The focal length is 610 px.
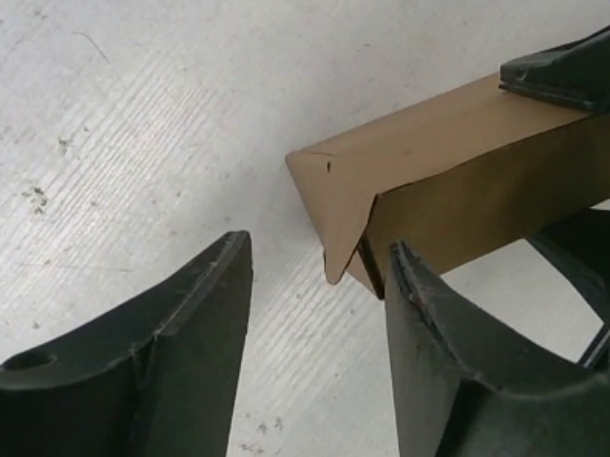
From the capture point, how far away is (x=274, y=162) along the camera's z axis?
0.286 m

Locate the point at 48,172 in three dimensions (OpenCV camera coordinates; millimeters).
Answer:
(-112, -25, 271)

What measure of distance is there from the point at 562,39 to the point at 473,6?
52 millimetres

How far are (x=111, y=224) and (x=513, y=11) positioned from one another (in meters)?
0.221

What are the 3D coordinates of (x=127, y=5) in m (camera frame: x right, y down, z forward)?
(-0.079, -0.100, 0.267)

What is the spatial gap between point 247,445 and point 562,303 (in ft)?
0.576

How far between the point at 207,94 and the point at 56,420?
0.238 m

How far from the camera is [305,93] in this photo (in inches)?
11.18

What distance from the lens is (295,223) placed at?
29.0 centimetres

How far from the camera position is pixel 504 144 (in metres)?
0.183

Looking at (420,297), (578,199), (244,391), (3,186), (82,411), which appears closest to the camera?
(82,411)

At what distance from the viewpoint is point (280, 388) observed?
0.977 feet

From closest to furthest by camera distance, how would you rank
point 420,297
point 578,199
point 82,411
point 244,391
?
point 82,411 < point 420,297 < point 578,199 < point 244,391

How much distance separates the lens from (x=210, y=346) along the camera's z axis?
110 mm

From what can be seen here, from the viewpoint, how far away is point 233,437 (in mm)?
296

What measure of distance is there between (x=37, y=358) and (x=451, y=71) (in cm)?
25.8

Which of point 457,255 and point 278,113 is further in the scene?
point 278,113

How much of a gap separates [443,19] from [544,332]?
0.170m

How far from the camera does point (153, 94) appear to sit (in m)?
0.274

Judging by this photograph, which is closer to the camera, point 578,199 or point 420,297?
point 420,297

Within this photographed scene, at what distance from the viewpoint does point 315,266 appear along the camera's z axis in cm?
29.4

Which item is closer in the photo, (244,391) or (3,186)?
(3,186)

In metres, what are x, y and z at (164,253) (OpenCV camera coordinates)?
(-0.064, 0.011, 0.282)
